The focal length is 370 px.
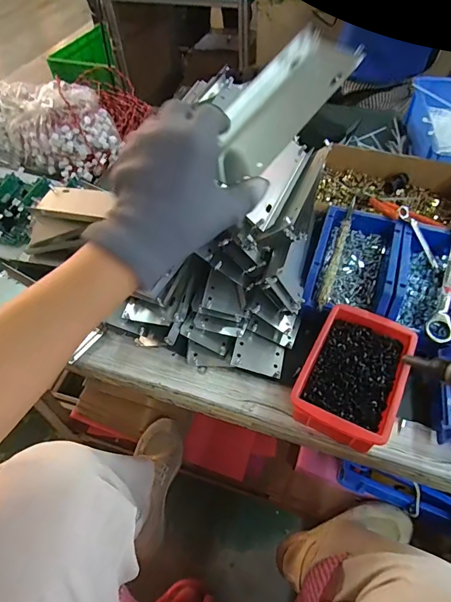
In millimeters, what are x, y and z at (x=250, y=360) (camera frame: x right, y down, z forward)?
(30, 72, 452)

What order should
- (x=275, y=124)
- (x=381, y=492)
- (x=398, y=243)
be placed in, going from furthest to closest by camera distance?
(x=381, y=492) > (x=398, y=243) > (x=275, y=124)

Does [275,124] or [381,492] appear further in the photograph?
[381,492]

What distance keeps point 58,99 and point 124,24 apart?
4.309 feet

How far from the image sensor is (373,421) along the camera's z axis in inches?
14.72

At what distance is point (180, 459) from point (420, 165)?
2.210 feet

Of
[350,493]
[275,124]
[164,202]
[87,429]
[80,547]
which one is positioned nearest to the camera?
[164,202]

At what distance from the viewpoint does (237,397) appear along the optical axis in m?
0.429

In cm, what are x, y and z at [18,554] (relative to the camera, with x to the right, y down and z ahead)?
(-15.3, 18.8, 27.7)

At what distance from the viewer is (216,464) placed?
0.721 m

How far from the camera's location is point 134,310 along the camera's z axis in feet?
1.505

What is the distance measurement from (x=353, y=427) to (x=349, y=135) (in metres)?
0.642

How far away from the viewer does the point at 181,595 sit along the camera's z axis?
2.555 feet

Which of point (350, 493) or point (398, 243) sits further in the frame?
point (350, 493)

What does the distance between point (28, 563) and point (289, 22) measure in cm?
172.0

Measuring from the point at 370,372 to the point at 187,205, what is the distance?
27.6cm

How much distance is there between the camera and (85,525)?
295 mm

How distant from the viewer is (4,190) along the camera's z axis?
2.433 ft

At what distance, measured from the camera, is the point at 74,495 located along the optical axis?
295mm

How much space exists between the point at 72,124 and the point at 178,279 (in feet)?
1.782

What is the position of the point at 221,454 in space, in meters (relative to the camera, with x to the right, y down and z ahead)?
(-0.008, 0.299, 0.727)

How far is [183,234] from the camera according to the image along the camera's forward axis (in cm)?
26.8

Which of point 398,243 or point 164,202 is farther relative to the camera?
point 398,243
